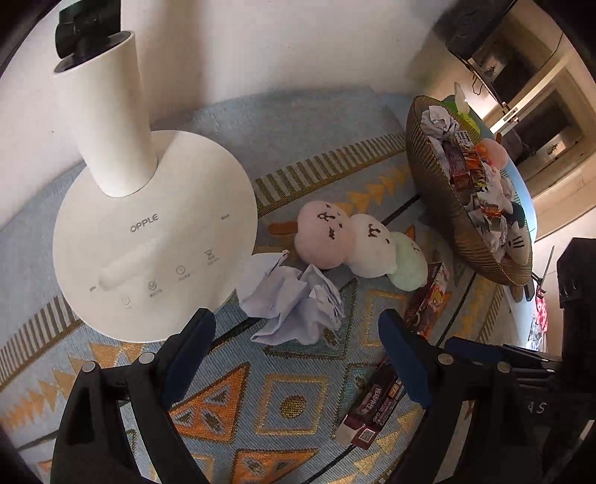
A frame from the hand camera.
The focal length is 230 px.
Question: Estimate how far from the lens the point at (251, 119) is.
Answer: I'd say 7.5 in.

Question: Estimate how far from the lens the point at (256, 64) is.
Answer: I'd say 6.5 in.

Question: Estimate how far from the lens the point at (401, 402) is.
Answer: I'd say 5.7 in.

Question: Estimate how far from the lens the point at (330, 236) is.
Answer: I'd say 5.4 in.

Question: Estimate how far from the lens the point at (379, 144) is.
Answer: I'd say 9.5 in.

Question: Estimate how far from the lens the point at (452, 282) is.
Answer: I'd say 8.1 in.

